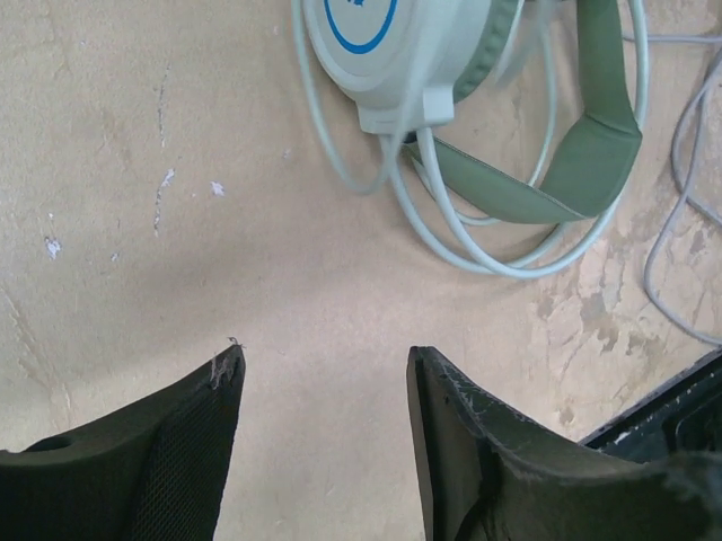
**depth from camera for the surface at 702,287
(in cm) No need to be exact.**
39 cm.

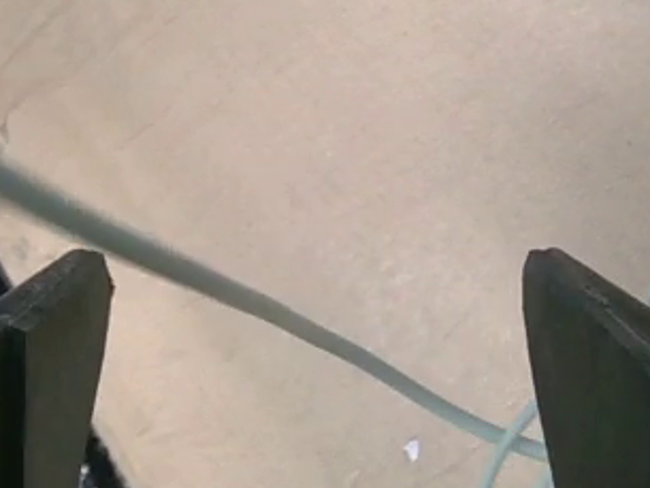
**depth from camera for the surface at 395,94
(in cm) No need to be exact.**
29 cm.

